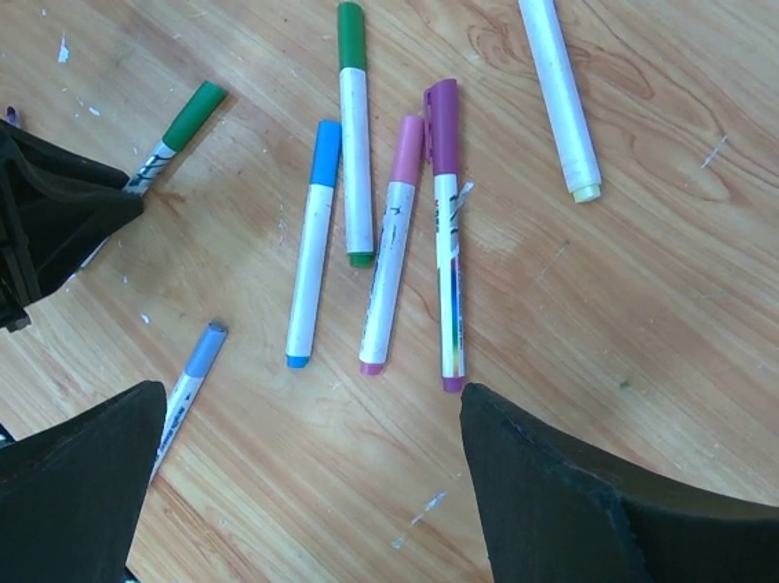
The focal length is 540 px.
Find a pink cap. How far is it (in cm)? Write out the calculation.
Position in the image: (407, 161)
Edge pixels: (403, 182), (415, 115)
Span in the image = sqrt((415 - 403)^2 + (182 - 115)^2) = 68 px
Physical span: about 3.0 cm
Depth = focal length * physical span / span in the image = 540 * 3.0 / 68 = 23.8 cm
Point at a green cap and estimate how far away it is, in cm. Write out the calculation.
Position in the image: (210, 95)
Edge pixels: (168, 146), (216, 86)
Span in the image = sqrt((216 - 168)^2 + (146 - 86)^2) = 77 px
Physical span: about 4.1 cm
Depth = focal length * physical span / span in the image = 540 * 4.1 / 77 = 28.8 cm
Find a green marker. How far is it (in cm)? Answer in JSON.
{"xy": [352, 19], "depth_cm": 24.9}
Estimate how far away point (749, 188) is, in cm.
21.1
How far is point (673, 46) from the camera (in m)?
0.21
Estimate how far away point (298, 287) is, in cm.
27.1
